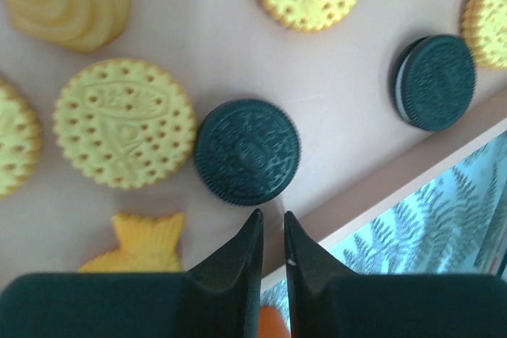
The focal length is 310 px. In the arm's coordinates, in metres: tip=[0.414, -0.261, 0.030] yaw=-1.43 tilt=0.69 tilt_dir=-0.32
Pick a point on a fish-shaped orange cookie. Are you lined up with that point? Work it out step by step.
Fish-shaped orange cookie: pixel (148, 235)
Where the gripper would land if it went straight down: (271, 212)
Gap right in the image ~ -0.055 m
Gap up in the image ~ 0.001 m
Image right, in the arm's axes = (cos(yaw), sin(yaw)) = (cos(-1.43), sin(-1.43)) = (0.140, -0.990)
Image up, in the arm's axes = (-sin(yaw), cos(yaw)) = (0.990, 0.140)
Move = gap right * image right + gap up * image up = -0.055 * (0.140, -0.990) + 0.001 * (0.990, 0.140) = (-0.007, 0.055) m
Target = tip + move = (0.414, -0.261) + (-0.007, 0.055) = (0.407, -0.206) m
Length of the move = sqrt((-0.007)**2 + 0.055**2) = 0.055 m
Lined up (within 0.02 m)? 0.055 >= 0.02, so no
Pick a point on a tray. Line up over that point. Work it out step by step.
Tray: pixel (233, 57)
Where the gripper would land if it went straight down: (271, 212)
Gap right in the image ~ -0.016 m
Gap up in the image ~ 0.071 m
Image right, in the arm's axes = (cos(yaw), sin(yaw)) = (cos(-1.43), sin(-1.43)) = (0.140, -0.990)
Image up, in the arm's axes = (-sin(yaw), cos(yaw)) = (0.990, 0.140)
Move = gap right * image right + gap up * image up = -0.016 * (0.140, -0.990) + 0.071 * (0.990, 0.140) = (0.068, 0.026) m
Target = tip + move = (0.414, -0.261) + (0.068, 0.026) = (0.482, -0.235) m
Length of the move = sqrt(0.068**2 + 0.026**2) = 0.073 m
Already lined up (within 0.02 m)? 0.073 >= 0.02, so no
